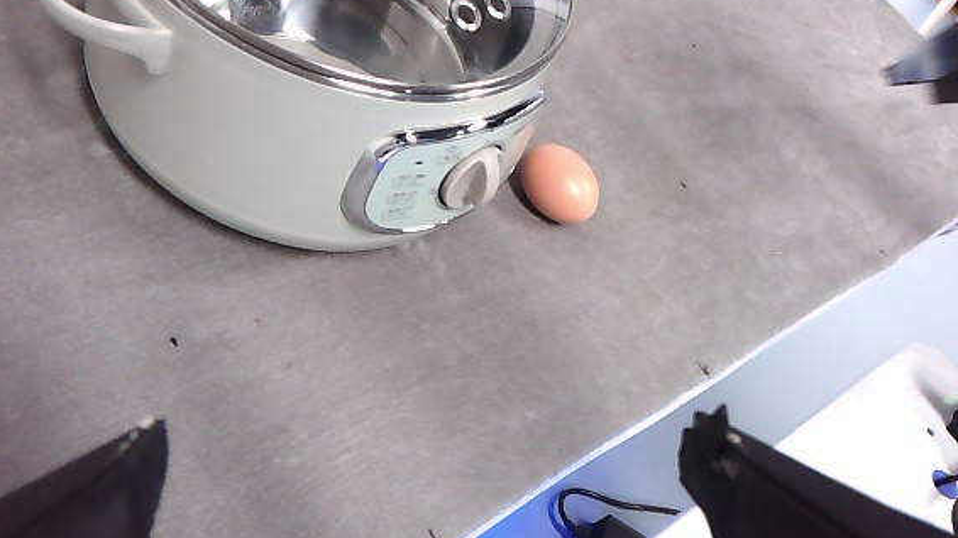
In terms of the image's left and right, which way does the egg seen at (561, 185) go to reach the pot seen at (327, 39)?

left

For the gripper to move toward the pot seen at (327, 39), is the correct image-space direction up or down?

up

The egg seen at (561, 185) doesn't move. Which direction in the frame, up or down, does the pot seen at (327, 39) have to travel to reach it?

down

